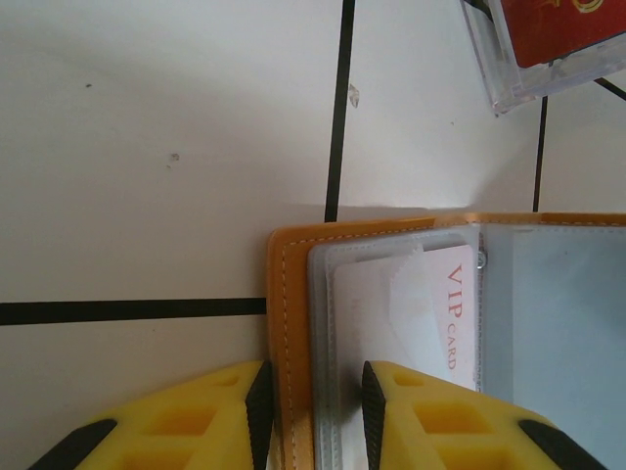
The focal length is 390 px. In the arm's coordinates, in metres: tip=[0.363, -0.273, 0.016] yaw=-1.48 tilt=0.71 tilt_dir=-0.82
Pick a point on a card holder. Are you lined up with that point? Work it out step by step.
Card holder: pixel (391, 324)
Going straight down, the gripper lands at: (316, 378)
Offset right in the image ≈ 0.020 m
Offset up in the image ≈ 0.011 m
Image right, in the arm's axes = (cos(yaw), sin(yaw)) = (cos(-1.48), sin(-1.48)) = (0.091, -0.996)
Image up, in the arm's axes = (-sin(yaw), cos(yaw)) = (0.996, 0.091)
Move = offset right × image right + offset up × image up = 0.020 × (0.091, -0.996) + 0.011 × (0.996, 0.091) = (0.013, -0.019) m
New position = tip + move = (0.363, -0.273) + (0.013, -0.019) = (0.376, -0.292) m
Length of the move = √(0.013² + (-0.019)²) = 0.023 m
Lined up (within 0.02 m)? 0.023 ≥ 0.02, so no
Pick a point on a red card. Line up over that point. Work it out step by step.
Red card: pixel (558, 29)
Going straight down, the gripper lands at: (316, 378)
Offset right in the image ≈ 0.080 m
Offset up in the image ≈ 0.097 m
Image right, in the arm's axes = (cos(yaw), sin(yaw)) = (cos(-1.48), sin(-1.48)) = (0.091, -0.996)
Image up, in the arm's axes = (-sin(yaw), cos(yaw)) = (0.996, 0.091)
Move = offset right × image right + offset up × image up = 0.080 × (0.091, -0.996) + 0.097 × (0.996, 0.091) = (0.104, -0.071) m
New position = tip + move = (0.363, -0.273) + (0.104, -0.071) = (0.467, -0.344) m
Length of the move = √(0.104² + (-0.071)²) = 0.126 m
Lined up to begin with (within 0.02 m)? 0.126 ≥ 0.02, so no
